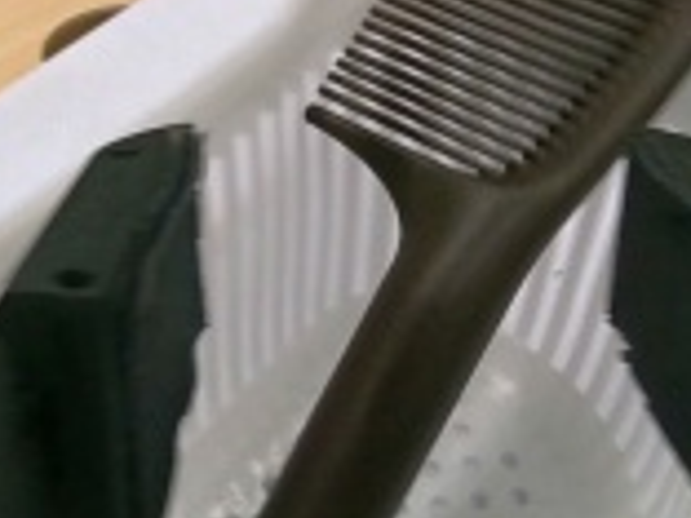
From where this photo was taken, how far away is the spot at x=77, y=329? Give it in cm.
8

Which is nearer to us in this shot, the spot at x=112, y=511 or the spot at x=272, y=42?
spot at x=112, y=511

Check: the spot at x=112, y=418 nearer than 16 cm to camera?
Yes

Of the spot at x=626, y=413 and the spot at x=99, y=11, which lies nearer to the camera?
spot at x=626, y=413

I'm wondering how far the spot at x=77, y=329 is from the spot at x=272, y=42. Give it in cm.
9

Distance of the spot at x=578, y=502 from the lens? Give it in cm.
19

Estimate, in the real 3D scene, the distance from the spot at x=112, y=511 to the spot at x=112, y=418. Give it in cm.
1

